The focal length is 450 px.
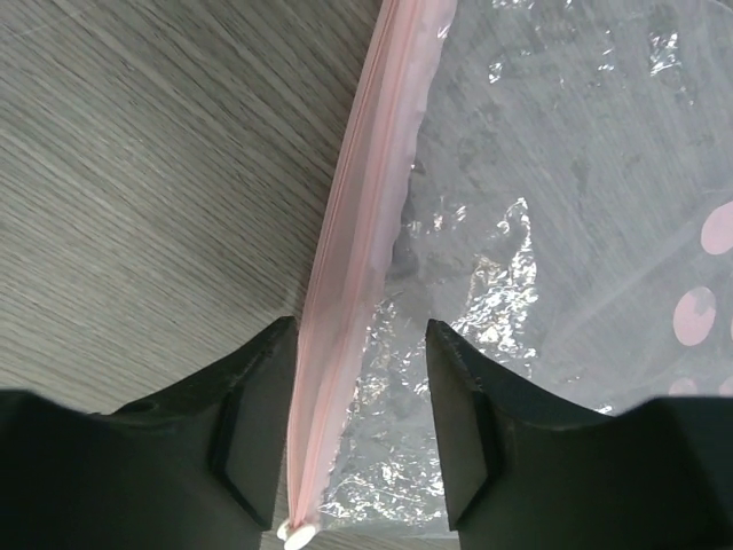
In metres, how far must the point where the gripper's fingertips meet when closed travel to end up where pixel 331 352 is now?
0.028

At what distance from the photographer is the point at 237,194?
136 millimetres

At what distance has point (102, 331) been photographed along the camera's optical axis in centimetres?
14.6

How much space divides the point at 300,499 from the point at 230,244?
0.396ft

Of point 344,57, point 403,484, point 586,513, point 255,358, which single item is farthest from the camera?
point 403,484

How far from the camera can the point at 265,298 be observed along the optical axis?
0.156 metres

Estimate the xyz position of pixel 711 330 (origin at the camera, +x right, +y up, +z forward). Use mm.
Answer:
(183, -30, 236)

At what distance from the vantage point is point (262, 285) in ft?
0.502

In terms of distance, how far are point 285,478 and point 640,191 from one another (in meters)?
0.194

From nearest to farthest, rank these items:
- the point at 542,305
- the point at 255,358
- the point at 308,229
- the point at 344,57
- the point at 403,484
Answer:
the point at 255,358 → the point at 344,57 → the point at 308,229 → the point at 542,305 → the point at 403,484

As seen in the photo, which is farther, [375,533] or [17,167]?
[375,533]

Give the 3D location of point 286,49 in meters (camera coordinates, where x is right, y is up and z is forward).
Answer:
(-0.022, 0.061, 0.120)

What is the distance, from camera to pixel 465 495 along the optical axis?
0.088 metres

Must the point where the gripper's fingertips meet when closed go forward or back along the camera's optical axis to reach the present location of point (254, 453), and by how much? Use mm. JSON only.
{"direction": "back", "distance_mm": 55}

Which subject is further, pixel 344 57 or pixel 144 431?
pixel 344 57

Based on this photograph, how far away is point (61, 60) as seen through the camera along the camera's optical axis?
10.8 centimetres

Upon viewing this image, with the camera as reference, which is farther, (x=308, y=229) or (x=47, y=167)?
(x=308, y=229)

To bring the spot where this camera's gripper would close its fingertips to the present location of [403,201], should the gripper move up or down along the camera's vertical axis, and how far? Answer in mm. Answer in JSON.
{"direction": "up", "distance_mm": 43}

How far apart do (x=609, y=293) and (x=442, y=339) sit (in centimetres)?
12.0

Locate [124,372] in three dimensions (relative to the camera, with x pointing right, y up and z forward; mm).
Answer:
(-85, -34, 155)

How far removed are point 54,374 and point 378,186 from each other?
0.125 meters

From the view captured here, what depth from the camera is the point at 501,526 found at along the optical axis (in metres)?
0.073

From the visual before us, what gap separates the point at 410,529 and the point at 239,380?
0.694ft

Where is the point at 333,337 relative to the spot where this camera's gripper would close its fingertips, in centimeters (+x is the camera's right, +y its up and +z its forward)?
(-1.0, -0.6, 2.0)

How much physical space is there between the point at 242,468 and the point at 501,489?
4.8 centimetres

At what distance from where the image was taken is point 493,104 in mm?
143

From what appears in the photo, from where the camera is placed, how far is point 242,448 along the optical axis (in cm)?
8.5
